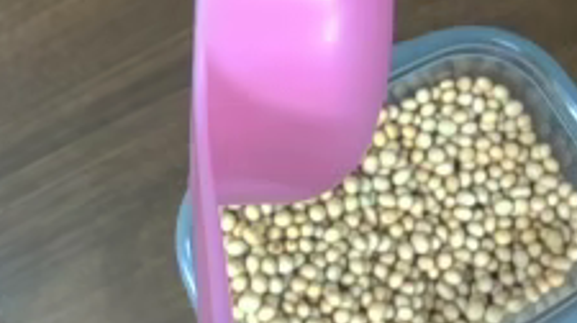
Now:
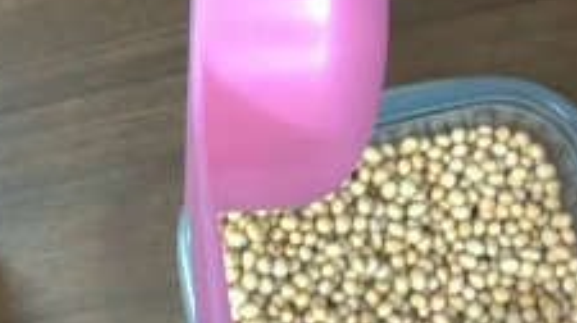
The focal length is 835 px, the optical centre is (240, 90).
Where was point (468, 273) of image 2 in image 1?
[465, 224]
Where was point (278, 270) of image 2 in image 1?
[284, 267]
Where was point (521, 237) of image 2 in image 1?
[507, 177]
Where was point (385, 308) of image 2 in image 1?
[396, 279]
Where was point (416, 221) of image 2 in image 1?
[404, 188]
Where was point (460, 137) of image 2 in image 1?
[425, 97]
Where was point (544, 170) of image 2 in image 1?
[512, 108]
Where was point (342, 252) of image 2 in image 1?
[340, 235]
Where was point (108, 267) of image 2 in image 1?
[118, 313]
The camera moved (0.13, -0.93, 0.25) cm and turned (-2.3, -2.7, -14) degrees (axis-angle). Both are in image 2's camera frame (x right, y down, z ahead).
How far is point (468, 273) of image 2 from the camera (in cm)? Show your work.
Same point in image 1: (465, 224)
Lens distortion: small
With the camera's turn undone = (465, 224) rotated by (2.3, 2.7, 14) degrees = (470, 247)
Disparity in y = 247 − 273 = -26 px
Pixels from centre = 247 − 90 = 157 px
Depth = (focal length × move down − pixels from centre × move ahead) ÷ disparity = (835 × (-0.93) − 157 × 0.25) ÷ (-26) = (-776.55 − 39.25) ÷ (-26) = -815.8 ÷ (-26) = 31.4 cm
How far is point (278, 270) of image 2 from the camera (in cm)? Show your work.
Same point in image 1: (284, 267)
Lens distortion: small
With the camera's turn undone = (284, 267) rotated by (2.3, 2.7, 14) degrees = (283, 243)
Disparity in y = 243 − 270 = -27 px
Pixels from centre = 243 − 90 = 153 px
Depth = (focal length × move down − pixels from centre × move ahead) ÷ disparity = (835 × (-0.93) − 153 × 0.25) ÷ (-27) = (-776.55 − 38.25) ÷ (-27) = -814.8 ÷ (-27) = 30.2 cm
